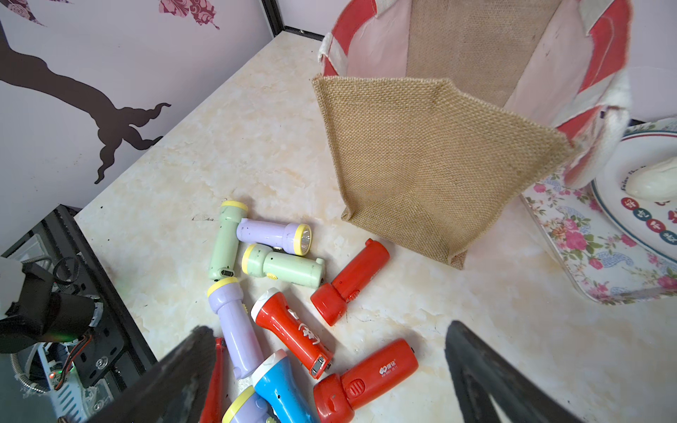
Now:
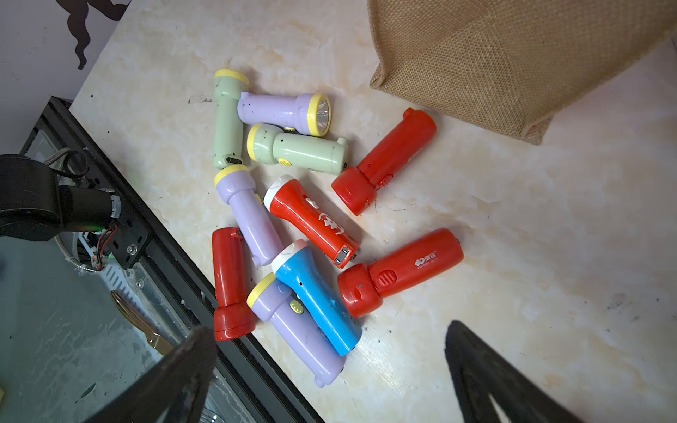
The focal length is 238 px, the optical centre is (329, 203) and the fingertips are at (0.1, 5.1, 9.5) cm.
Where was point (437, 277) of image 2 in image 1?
[399, 386]
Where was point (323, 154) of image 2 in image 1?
[304, 271]
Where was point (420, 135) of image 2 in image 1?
[378, 259]
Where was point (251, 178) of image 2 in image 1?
[241, 289]
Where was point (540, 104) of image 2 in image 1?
[454, 242]
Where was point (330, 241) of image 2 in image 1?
[307, 351]
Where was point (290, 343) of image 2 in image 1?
out of view
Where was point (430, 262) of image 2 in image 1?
[391, 370]
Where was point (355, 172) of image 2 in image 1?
[330, 288]
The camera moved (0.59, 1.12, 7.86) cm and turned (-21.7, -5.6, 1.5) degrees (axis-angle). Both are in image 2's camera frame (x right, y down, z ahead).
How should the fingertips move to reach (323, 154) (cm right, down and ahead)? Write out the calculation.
Match in image 1: (304, 271)
Lens distortion: small, but non-square pixels can throw off triangulation
Depth by eye ≈ 26.7 cm
Right of the camera ≈ -0.7 cm
Down from the camera ≈ -5.1 cm
From the fingertips = (right, down, depth) − fingertips = (-0.7, -5.1, 26.7) − (0.1, 5.1, 9.5) = (-0.8, -10.2, 17.2) cm
Would closing now pinch that exact spot? no
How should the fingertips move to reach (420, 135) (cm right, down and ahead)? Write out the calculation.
Match in image 1: (378, 259)
Lens distortion: small, but non-square pixels can throw off triangulation
Depth by eye ≈ 24.5 cm
Right of the camera ≈ 9.4 cm
Down from the camera ≈ -6.5 cm
From the fingertips = (right, down, depth) − fingertips = (9.4, -6.5, 24.5) − (0.1, 5.1, 9.5) = (9.3, -11.6, 15.0) cm
Would closing now pinch that exact spot? no
